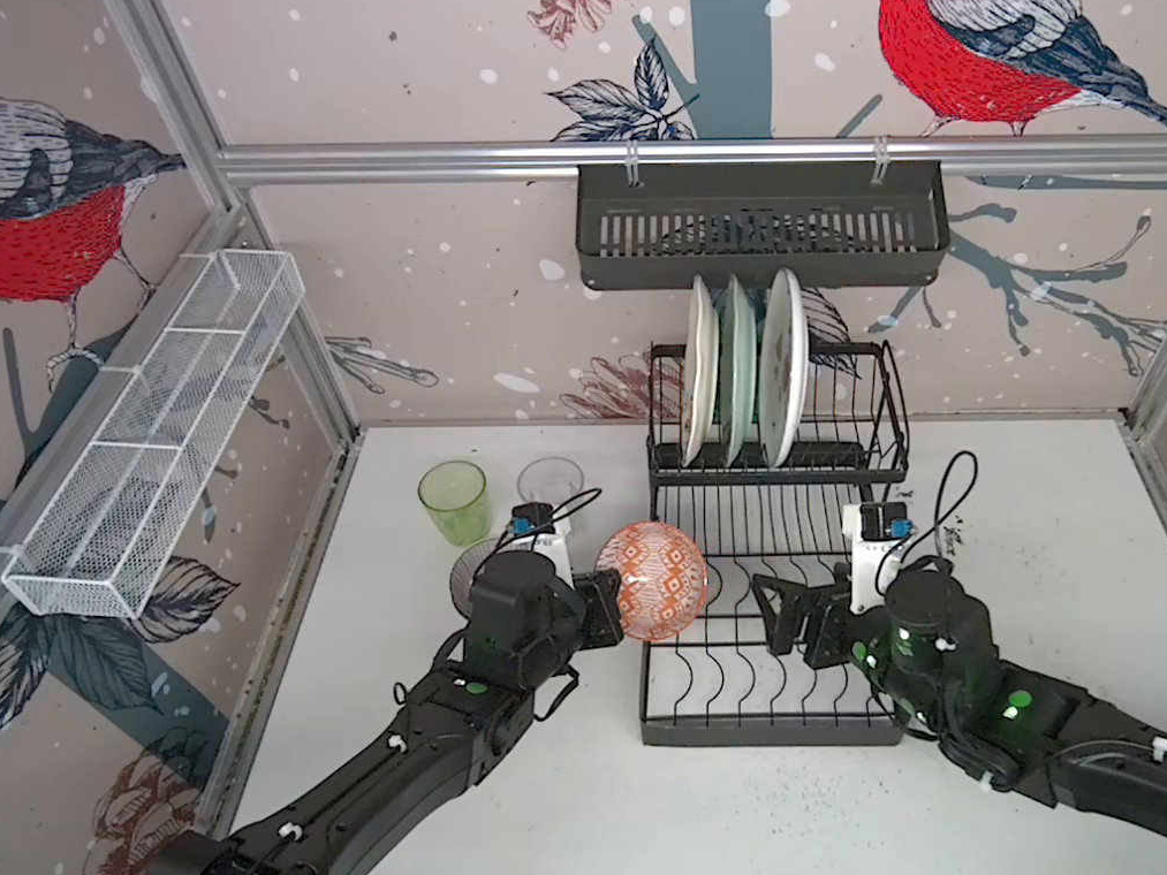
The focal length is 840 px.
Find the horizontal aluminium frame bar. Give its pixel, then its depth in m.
(236, 159), 0.944 m
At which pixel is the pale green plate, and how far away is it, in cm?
(737, 342), 77.9 cm
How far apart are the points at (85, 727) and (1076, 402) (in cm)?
128.3
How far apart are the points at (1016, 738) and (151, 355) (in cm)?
83.0
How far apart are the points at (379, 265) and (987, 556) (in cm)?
87.2
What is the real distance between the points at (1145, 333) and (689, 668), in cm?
79.0
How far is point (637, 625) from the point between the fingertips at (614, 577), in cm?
6.0
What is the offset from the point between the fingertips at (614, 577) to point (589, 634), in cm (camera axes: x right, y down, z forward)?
-1.4, 4.4, -9.4
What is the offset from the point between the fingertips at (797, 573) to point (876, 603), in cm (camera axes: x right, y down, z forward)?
5.5, 1.6, -8.9
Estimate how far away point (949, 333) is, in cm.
116.9
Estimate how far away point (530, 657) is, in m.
0.671
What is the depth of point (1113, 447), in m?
1.211
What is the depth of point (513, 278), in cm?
109.6
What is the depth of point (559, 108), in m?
0.931
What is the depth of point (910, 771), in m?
0.901
